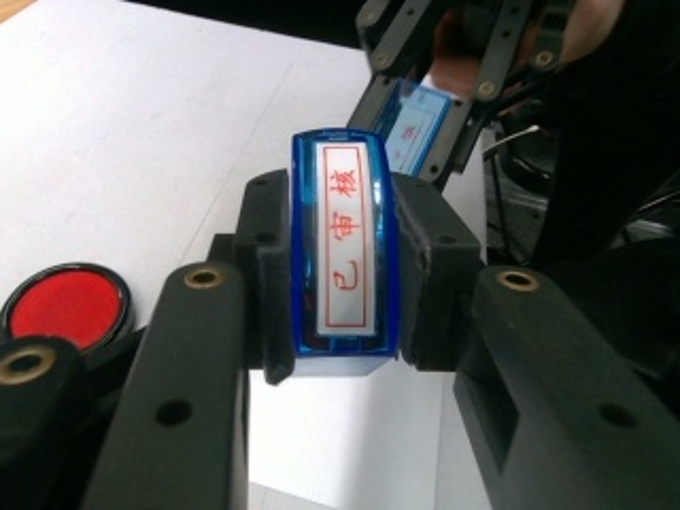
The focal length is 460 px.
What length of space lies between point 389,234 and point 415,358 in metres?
0.026

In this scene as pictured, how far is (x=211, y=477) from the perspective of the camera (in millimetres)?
45

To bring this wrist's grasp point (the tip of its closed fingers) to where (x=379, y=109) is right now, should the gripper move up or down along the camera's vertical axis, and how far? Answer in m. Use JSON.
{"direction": "up", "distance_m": 0.051}

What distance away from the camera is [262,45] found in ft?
1.607

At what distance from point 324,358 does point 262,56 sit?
0.446 metres

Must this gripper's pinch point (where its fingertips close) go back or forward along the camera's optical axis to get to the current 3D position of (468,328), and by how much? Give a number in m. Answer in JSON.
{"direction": "back", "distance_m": 0.023}

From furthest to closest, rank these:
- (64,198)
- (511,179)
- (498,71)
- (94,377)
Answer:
(511,179), (64,198), (498,71), (94,377)

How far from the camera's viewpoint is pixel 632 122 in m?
0.336

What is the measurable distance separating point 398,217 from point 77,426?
7.3 cm

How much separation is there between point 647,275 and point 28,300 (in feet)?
1.328

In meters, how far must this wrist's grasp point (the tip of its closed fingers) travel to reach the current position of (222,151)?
0.288

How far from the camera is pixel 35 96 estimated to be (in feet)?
1.241

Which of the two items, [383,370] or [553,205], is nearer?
[383,370]

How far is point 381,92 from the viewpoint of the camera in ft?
0.592

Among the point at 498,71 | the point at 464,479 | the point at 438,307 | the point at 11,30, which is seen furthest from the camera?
the point at 11,30

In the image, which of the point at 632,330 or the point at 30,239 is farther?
the point at 632,330

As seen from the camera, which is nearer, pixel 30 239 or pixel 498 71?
pixel 498 71

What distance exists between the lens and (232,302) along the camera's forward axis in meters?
0.073

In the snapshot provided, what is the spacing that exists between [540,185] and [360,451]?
740 mm

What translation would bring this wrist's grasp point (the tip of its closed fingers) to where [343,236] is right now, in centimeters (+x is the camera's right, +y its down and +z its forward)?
(0.4, 0.1, -0.7)

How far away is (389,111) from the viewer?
0.179m

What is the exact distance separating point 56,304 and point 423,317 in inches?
9.11

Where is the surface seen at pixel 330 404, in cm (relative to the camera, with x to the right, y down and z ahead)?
(-0.6, 8.0, 24.6)

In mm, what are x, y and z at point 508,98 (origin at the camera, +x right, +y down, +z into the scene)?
(66, -62, 187)

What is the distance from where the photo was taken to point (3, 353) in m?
0.059

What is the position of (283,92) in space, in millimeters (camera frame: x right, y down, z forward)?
(-54, -155, 436)

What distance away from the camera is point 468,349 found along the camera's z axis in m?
0.085
